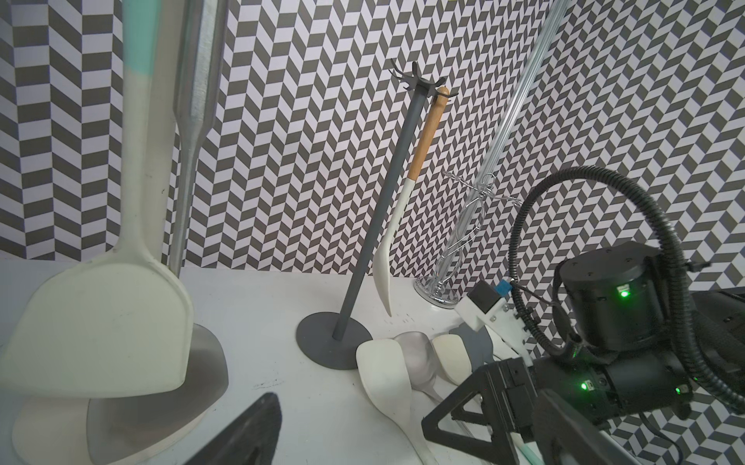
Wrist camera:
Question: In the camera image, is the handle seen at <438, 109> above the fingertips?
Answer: yes

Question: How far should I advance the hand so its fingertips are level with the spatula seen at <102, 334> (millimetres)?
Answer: about 79 millimetres

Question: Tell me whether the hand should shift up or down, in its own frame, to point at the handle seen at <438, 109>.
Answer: up

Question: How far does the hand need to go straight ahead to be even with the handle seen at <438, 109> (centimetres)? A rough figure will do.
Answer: about 35 centimetres

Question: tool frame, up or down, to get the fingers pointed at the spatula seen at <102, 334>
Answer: down

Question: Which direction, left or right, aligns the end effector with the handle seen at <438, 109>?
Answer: right

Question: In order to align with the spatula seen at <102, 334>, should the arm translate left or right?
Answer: left

